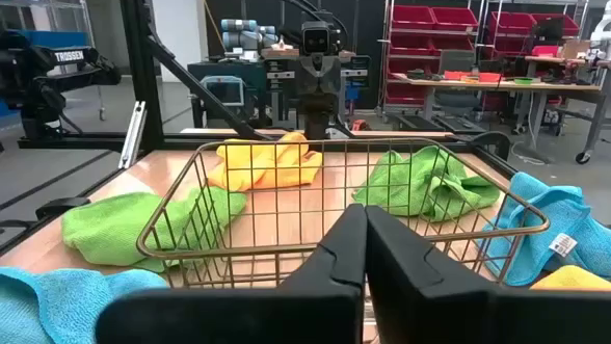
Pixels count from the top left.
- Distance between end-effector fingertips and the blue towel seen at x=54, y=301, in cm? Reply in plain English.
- From the fingertips, the distance to the blue towel seen at x=54, y=301 comes to 27.7 cm.
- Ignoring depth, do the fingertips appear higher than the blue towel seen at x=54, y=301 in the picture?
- Yes.
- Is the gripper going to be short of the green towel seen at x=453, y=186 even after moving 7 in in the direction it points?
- yes
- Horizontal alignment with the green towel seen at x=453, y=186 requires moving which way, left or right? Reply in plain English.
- The green towel seen at x=453, y=186 lies to the gripper's right.
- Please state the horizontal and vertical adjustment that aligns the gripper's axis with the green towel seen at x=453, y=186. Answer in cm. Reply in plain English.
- The sideways and vertical offset from the gripper's axis to the green towel seen at x=453, y=186 is 16.0 cm to the right and 15.2 cm down.
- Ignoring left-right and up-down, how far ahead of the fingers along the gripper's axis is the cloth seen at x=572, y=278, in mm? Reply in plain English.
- Along the tool axis, the cloth seen at x=572, y=278 sits beyond the tool tip by 149 mm.
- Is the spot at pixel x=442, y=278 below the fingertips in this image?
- Yes.
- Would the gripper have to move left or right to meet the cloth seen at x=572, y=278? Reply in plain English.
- To bring the tool in line with the cloth seen at x=572, y=278, nudge it right.
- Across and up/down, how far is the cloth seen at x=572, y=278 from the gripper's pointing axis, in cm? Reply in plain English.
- The alignment correction needed for the cloth seen at x=572, y=278 in the gripper frame is 20.3 cm to the right and 15.1 cm down.
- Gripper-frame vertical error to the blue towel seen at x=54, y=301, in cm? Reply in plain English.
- The up/down move of the end effector in its own frame that lines it up with the blue towel seen at x=54, y=301 is 13.3 cm down.
